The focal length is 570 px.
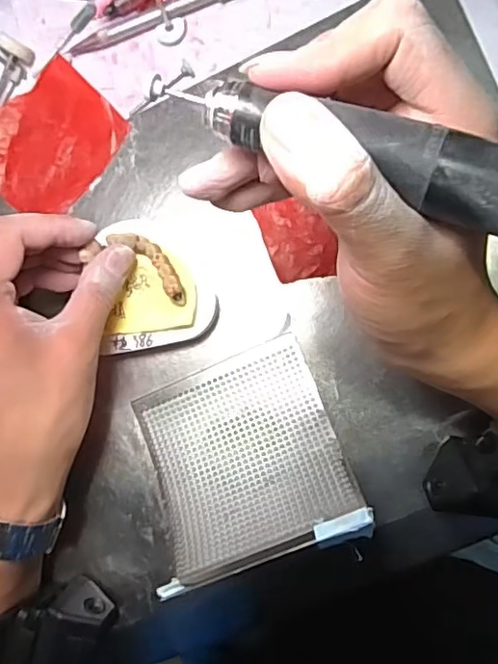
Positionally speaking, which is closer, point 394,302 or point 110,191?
point 394,302

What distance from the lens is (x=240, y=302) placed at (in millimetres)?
329

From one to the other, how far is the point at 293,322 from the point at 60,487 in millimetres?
149

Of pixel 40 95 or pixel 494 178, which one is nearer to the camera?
pixel 494 178

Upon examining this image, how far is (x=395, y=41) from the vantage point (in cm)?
17.4

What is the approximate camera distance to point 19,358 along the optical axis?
25.2 centimetres

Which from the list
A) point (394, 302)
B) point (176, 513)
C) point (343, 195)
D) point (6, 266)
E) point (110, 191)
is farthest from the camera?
point (110, 191)

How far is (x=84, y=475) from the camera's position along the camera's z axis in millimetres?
329

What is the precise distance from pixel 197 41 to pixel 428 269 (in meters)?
0.22

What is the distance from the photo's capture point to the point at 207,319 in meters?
0.31

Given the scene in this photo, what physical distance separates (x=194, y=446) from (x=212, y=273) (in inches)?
3.94

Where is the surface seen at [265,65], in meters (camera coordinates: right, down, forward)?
(0.005, -0.078, 0.178)

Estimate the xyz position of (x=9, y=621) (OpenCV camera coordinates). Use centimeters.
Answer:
(-12.4, 15.0, 28.5)

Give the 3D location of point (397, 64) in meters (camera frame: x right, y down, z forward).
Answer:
(0.044, -0.079, 0.178)

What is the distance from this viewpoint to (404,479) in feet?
1.01

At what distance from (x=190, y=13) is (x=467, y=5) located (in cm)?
15.0

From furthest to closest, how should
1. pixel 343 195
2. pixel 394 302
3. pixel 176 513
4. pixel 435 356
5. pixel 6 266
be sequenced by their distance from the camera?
pixel 176 513, pixel 6 266, pixel 435 356, pixel 394 302, pixel 343 195

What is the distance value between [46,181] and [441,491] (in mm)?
275

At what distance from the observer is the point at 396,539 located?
0.32 m

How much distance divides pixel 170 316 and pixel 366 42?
0.573 ft

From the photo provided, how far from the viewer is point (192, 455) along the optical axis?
1.010 ft

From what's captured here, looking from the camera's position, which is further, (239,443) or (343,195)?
(239,443)

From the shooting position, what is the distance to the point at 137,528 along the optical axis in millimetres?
323
